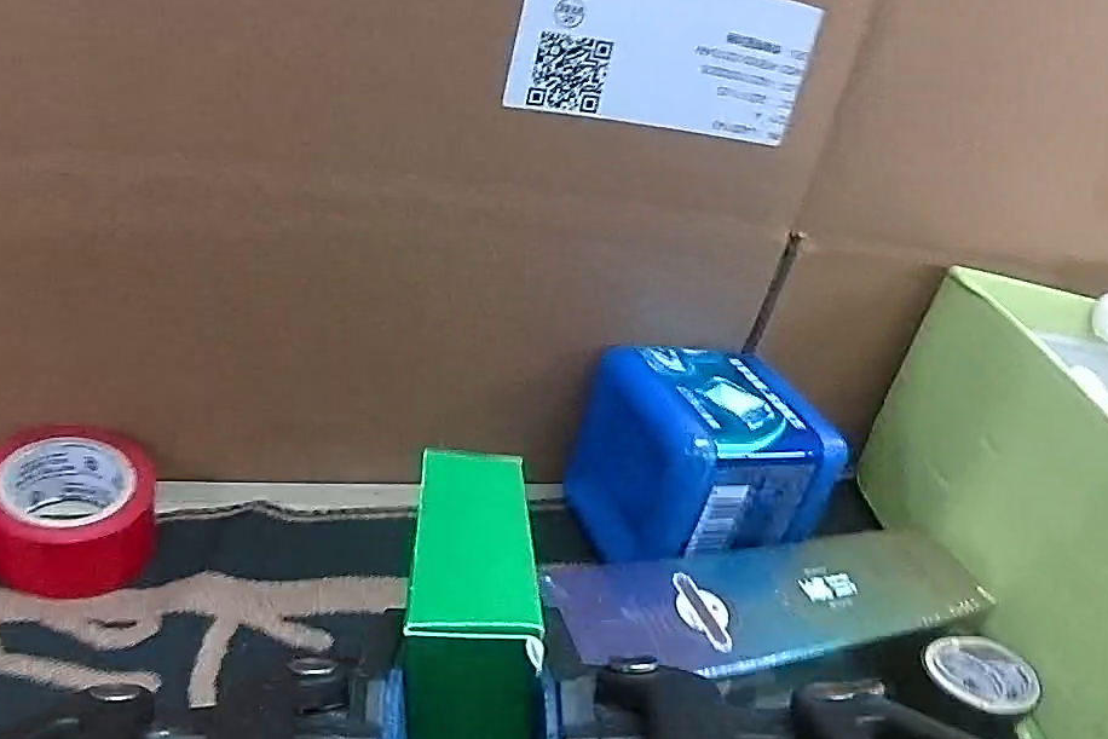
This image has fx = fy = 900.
Question: Moving the red tape roll which way, left or right, would make it less off-centre in the picture?
Answer: Right.

Question: If a pan meant to centre the red tape roll went the wrong way, which edge of the view would the red tape roll drift toward, right or left?
Answer: Left.

